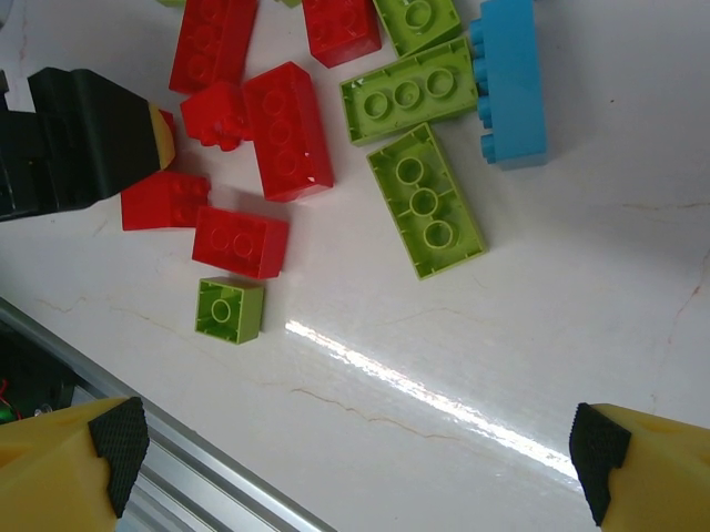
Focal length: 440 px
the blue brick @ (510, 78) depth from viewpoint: 6.6 inches.
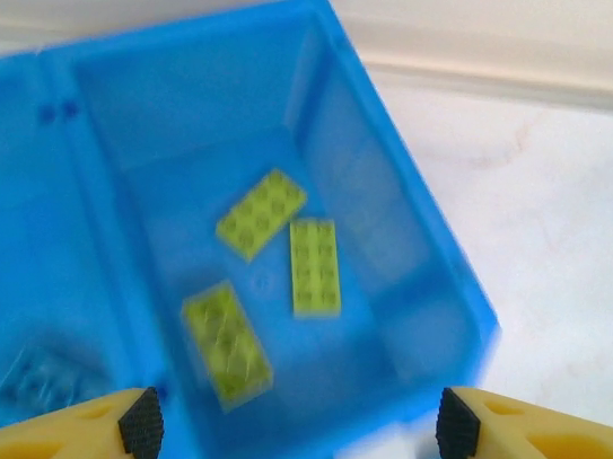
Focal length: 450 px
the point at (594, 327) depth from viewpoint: 13.3 inches.
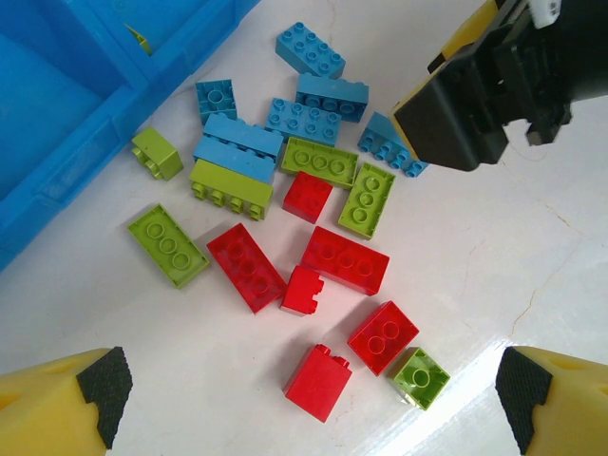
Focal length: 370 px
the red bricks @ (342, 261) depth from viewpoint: 11.5 inches.
